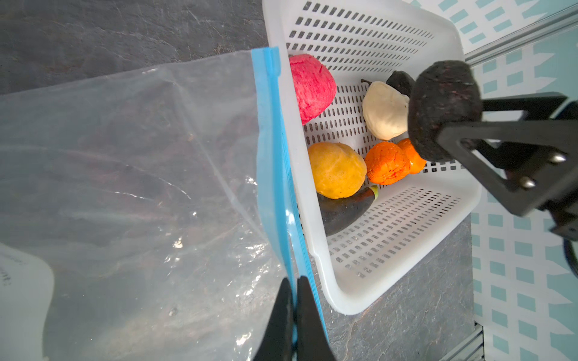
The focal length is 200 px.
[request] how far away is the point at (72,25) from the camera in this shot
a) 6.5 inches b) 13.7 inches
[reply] a
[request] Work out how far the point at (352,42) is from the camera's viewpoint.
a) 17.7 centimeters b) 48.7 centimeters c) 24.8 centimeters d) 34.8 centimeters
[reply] c
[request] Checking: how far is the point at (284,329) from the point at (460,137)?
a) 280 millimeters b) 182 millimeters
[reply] b
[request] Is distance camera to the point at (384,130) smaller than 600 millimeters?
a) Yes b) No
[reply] a
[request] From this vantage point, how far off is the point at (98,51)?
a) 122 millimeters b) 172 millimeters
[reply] b
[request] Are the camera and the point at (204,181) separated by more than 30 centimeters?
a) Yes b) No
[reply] b
